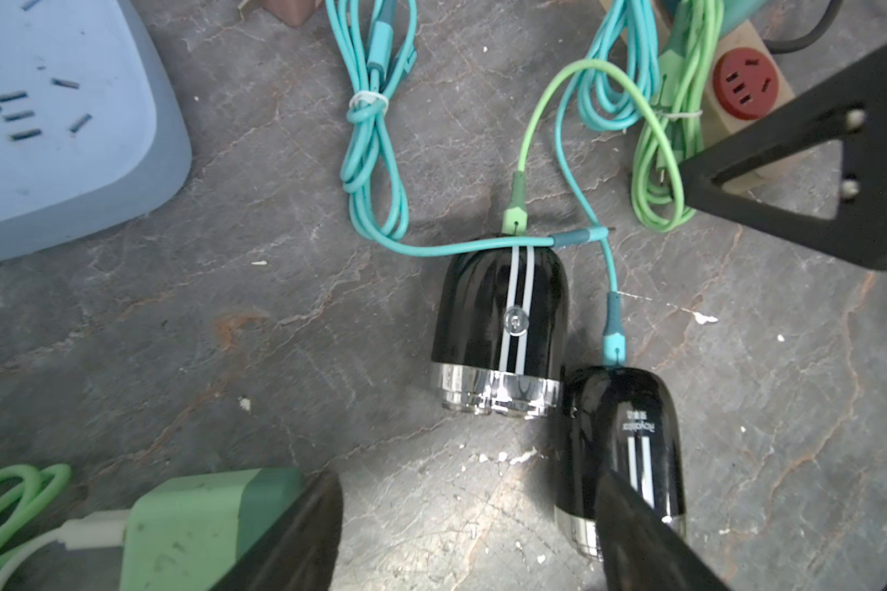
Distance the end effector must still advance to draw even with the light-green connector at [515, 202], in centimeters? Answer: Approximately 10.2 cm.
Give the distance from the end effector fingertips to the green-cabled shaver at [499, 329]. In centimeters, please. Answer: Approximately 5.7 cm.
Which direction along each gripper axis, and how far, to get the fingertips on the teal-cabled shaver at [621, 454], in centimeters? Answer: 6.0 cm right, 4.0 cm down, 4.0 cm forward.
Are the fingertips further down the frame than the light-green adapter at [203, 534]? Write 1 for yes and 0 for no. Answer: 0.
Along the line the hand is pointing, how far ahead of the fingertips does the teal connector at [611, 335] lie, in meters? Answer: Approximately 0.078 m.
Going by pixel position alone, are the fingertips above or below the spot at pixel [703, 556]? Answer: Above.
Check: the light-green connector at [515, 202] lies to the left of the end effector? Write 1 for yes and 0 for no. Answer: 0
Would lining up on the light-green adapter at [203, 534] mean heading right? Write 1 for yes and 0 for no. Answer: 0
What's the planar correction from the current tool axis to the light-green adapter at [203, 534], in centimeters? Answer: 8.4 cm left, 3.2 cm down.
